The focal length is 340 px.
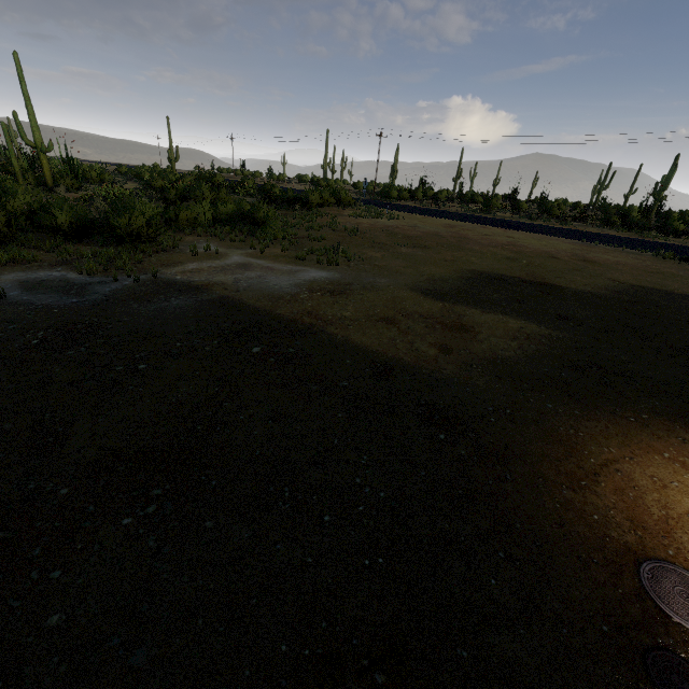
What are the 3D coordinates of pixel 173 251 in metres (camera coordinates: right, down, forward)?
(-7.26, -3.96, 14.66)

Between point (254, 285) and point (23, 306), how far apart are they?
5664 millimetres

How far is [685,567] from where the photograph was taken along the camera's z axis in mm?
3326

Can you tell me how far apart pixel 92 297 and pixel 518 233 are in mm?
26567

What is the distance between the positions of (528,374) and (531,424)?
1864 mm

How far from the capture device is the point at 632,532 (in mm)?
3648

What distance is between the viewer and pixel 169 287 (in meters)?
10.2

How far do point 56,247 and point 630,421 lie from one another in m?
18.6

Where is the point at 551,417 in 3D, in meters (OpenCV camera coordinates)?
(3.33, 1.17, 5.54)

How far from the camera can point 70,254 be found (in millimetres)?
12562

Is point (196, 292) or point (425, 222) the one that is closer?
point (196, 292)

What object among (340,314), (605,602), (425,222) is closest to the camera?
(605,602)

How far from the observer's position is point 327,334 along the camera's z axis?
7914 millimetres

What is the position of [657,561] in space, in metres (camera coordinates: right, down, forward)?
(3.06, 2.12, 3.37)

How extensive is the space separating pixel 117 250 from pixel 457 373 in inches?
532

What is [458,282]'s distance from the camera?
12734 millimetres

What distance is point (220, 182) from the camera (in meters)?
43.3

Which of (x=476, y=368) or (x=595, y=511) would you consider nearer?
(x=595, y=511)

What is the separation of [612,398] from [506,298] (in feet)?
19.0

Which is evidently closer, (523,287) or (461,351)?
(461,351)

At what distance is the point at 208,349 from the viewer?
22.8 ft

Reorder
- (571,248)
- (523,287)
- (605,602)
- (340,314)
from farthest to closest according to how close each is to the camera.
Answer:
(571,248) → (523,287) → (340,314) → (605,602)

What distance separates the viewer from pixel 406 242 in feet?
65.1
